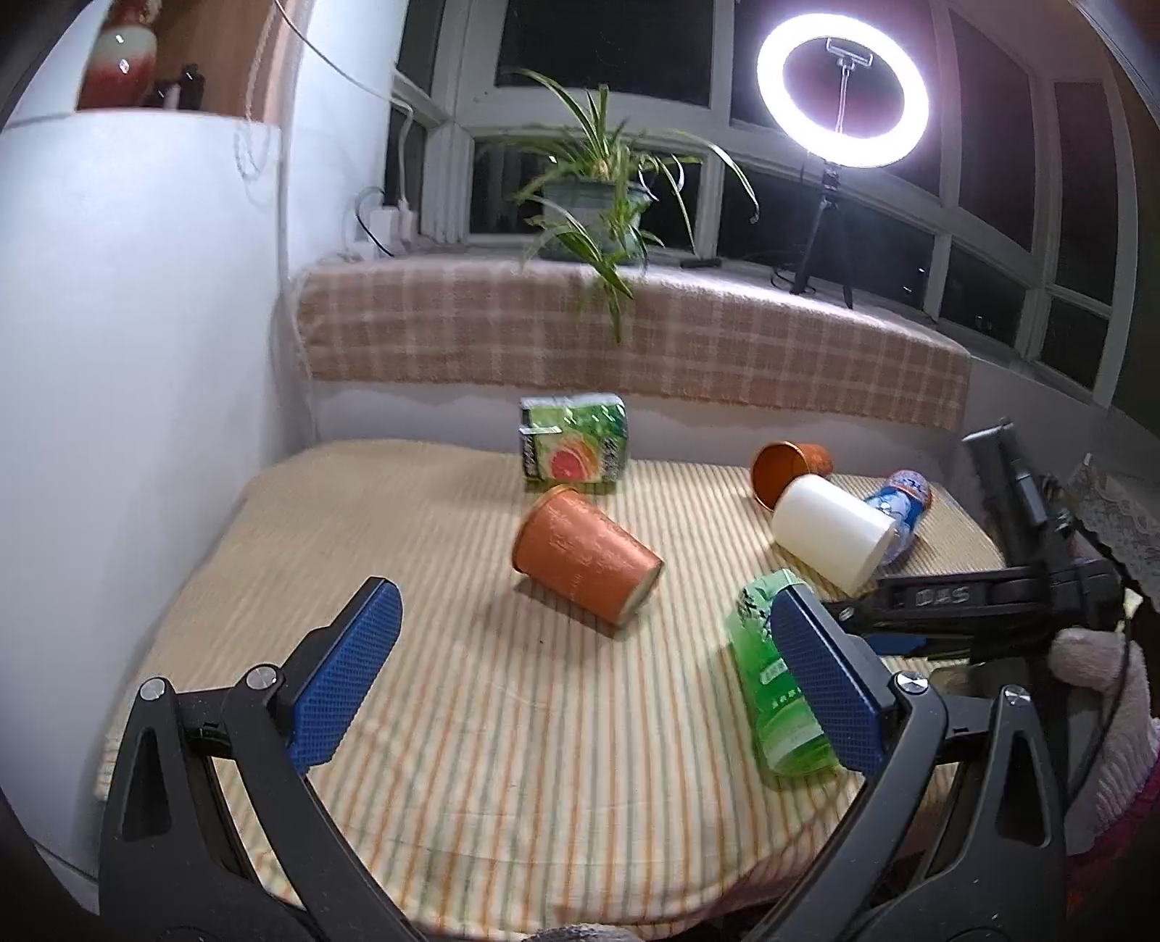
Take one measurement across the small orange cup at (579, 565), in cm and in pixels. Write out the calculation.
True size ≈ 5.8 cm
Edges: (559, 594), (611, 520)
Size in the image = √((611 − 559)² + (594 − 520)²) = 90 px
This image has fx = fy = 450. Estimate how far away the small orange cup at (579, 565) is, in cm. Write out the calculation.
Distance = focal length × true size ÷ size in the image = 450 × 5.8 ÷ 90 = 29.0 cm
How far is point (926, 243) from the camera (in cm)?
104.7
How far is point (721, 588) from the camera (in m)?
0.32
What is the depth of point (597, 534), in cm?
27.4
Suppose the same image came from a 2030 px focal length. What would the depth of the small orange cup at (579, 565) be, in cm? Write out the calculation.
Distance = focal length × true size ÷ size in the image = 2030 × 5.8 ÷ 90 = 130.8 cm
